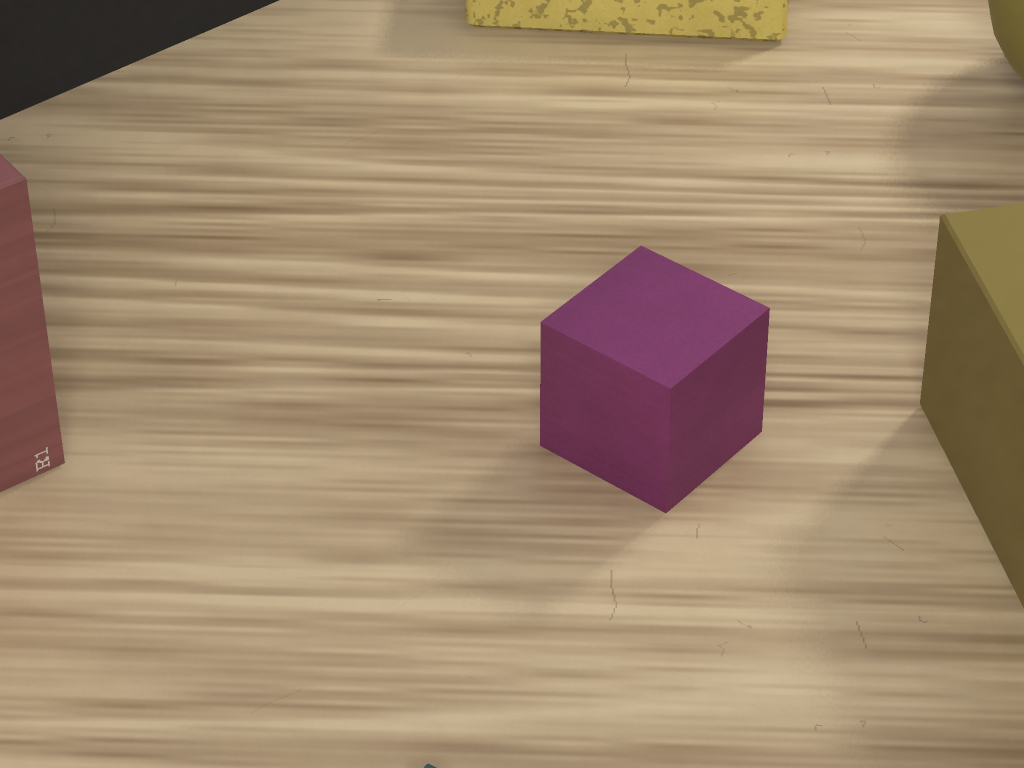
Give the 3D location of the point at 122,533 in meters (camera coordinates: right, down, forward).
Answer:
(-0.085, 0.033, 0.647)

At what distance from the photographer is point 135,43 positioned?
786 millimetres

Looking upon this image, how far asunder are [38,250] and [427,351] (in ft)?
0.340

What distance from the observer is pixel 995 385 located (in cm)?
62.4

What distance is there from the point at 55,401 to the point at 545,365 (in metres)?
0.108

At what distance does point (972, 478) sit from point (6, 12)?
276 mm

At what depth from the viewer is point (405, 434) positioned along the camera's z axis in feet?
2.206

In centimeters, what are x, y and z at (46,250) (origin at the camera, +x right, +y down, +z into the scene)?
(-11.4, -3.3, 72.6)

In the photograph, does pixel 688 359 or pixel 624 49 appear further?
pixel 624 49

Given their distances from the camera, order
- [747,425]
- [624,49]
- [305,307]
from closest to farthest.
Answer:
[747,425]
[305,307]
[624,49]

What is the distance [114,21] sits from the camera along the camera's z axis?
0.777 meters

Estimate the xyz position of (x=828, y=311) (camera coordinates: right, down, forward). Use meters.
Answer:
(0.075, -0.017, 0.706)

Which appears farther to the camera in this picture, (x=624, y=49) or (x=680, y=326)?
(x=624, y=49)

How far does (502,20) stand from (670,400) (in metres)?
0.197

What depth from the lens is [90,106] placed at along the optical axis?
77.3 centimetres

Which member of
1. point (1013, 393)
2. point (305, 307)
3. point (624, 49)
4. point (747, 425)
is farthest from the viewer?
point (624, 49)

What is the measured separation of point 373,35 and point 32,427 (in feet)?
0.627

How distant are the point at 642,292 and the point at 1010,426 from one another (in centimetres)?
8.8

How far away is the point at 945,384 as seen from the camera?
0.658 meters

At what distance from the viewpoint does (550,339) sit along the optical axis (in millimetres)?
647

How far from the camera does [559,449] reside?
0.665 meters

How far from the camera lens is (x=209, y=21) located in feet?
2.622
